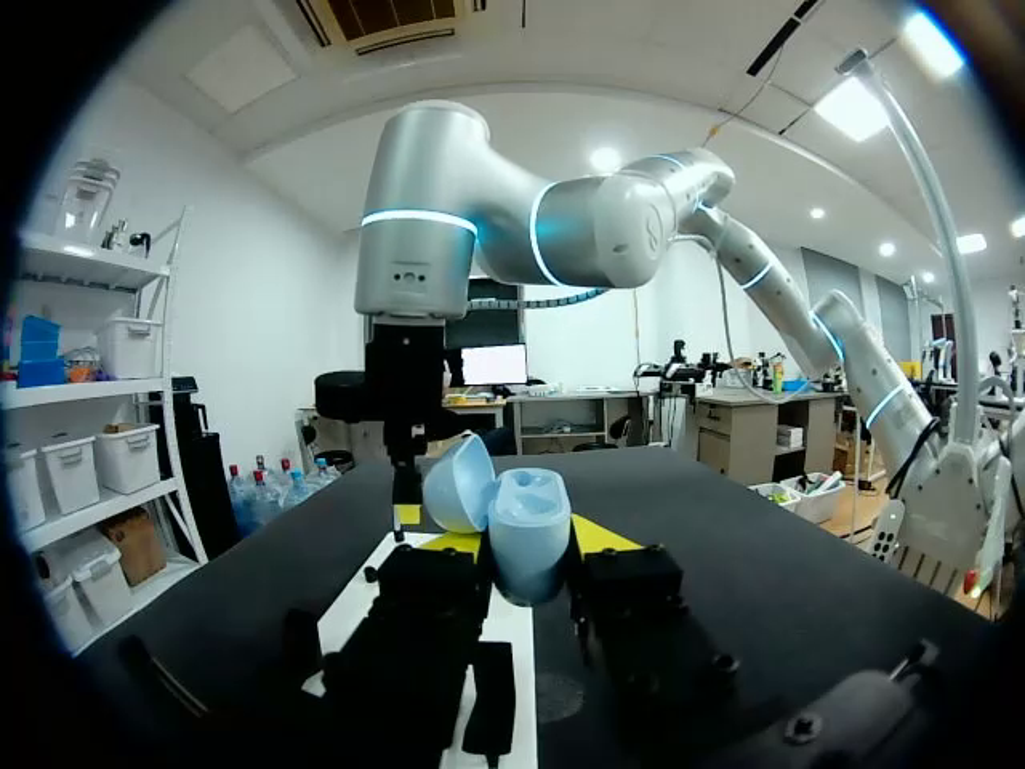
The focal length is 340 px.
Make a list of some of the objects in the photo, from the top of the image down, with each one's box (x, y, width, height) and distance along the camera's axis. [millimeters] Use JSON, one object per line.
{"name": "computer monitor", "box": [461, 344, 66, 42], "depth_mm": 2551}
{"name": "grey office desk", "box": [693, 388, 151, 97], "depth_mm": 1432}
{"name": "clear plastic bottle", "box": [282, 469, 30, 42], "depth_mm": 1352}
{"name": "clear plastic bottle", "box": [248, 469, 32, 58], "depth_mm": 1240}
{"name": "white storage bin", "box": [750, 482, 51, 31], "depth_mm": 1309}

